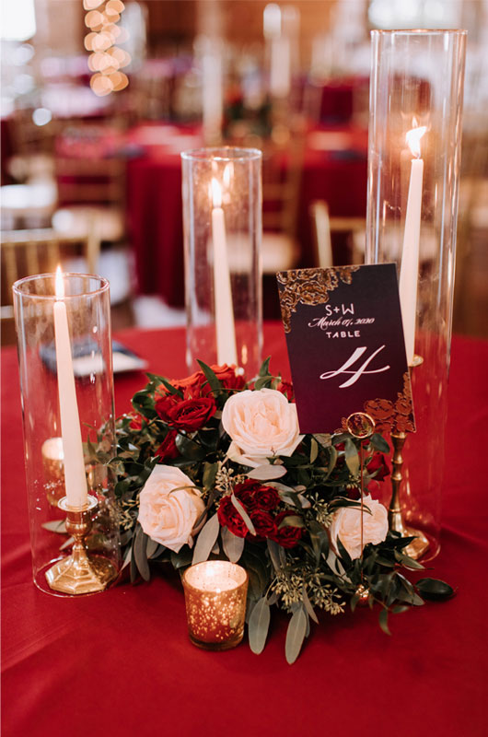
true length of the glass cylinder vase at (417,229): 50.1 centimeters
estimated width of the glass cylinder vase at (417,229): 8.1 centimeters
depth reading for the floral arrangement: 108.1 centimeters
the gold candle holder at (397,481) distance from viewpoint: 120.0 centimeters
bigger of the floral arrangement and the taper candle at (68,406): the floral arrangement
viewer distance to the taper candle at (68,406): 110.6 centimeters
